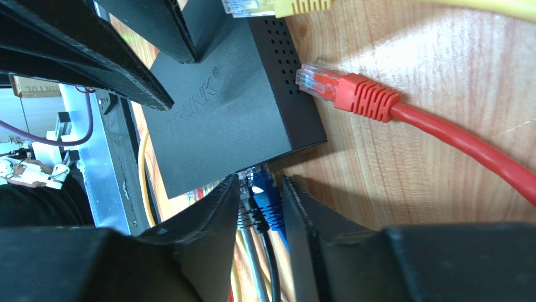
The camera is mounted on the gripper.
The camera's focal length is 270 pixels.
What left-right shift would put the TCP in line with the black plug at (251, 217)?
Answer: 7 mm to the left
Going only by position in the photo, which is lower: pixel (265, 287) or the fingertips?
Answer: pixel (265, 287)
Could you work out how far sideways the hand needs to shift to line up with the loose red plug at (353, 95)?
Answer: 35 mm to the right
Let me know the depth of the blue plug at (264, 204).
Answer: 146 mm
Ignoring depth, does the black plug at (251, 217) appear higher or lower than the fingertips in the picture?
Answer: lower
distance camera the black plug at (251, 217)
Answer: 157 mm
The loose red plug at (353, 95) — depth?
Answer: 103 mm
